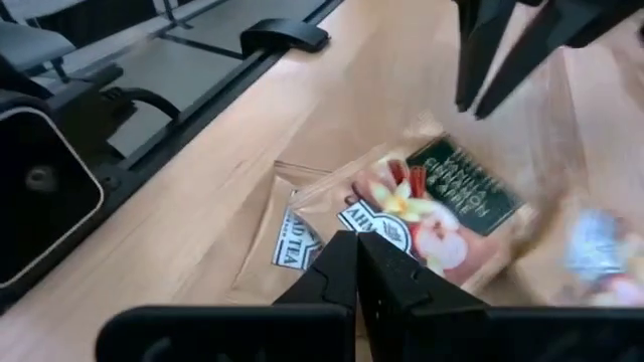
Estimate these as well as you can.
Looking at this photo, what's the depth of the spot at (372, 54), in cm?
~22.9 centimetres

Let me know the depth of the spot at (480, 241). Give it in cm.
~11.8 centimetres

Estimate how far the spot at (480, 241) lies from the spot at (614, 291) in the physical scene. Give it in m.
~0.046 metres

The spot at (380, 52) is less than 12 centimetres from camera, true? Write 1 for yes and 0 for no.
0

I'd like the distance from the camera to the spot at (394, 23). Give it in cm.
~26.7 centimetres

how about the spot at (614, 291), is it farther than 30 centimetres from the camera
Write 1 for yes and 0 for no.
0

